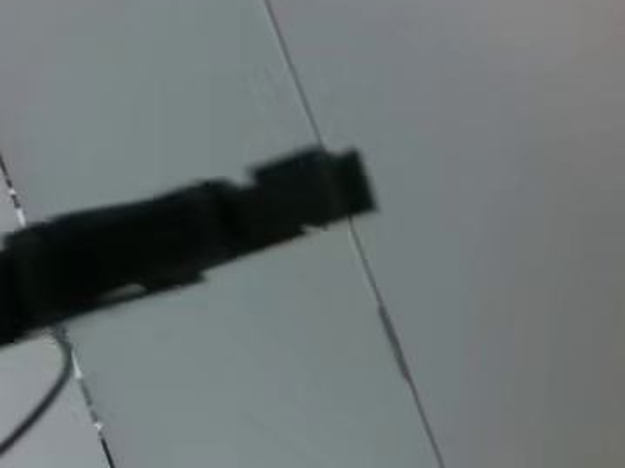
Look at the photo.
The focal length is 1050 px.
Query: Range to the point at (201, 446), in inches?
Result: 32.3in
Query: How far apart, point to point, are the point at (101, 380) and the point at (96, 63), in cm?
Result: 28.4cm
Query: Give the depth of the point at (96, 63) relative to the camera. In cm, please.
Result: 79.3cm
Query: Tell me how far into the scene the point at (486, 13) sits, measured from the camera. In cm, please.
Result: 53.8cm
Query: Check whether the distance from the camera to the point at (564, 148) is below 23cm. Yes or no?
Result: No
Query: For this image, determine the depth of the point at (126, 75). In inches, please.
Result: 30.3in
